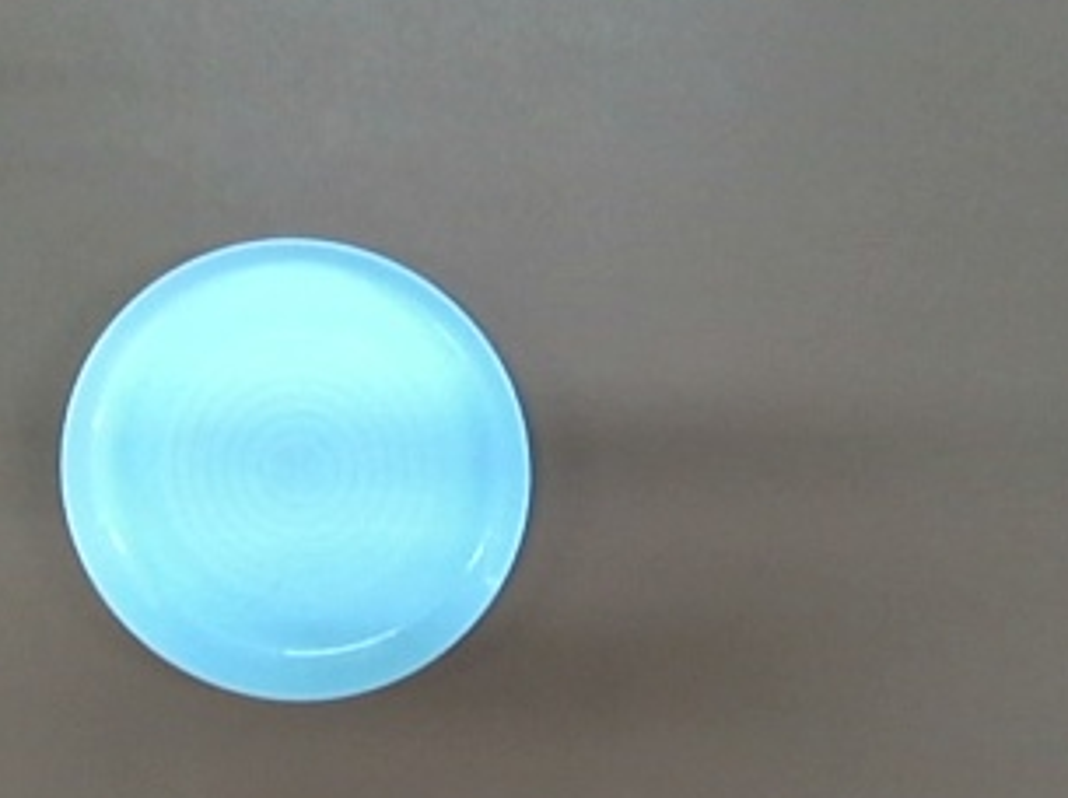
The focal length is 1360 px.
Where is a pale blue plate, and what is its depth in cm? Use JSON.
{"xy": [292, 467], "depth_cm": 55.1}
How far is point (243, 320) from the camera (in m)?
0.538
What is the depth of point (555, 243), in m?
0.528
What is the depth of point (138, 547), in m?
0.559
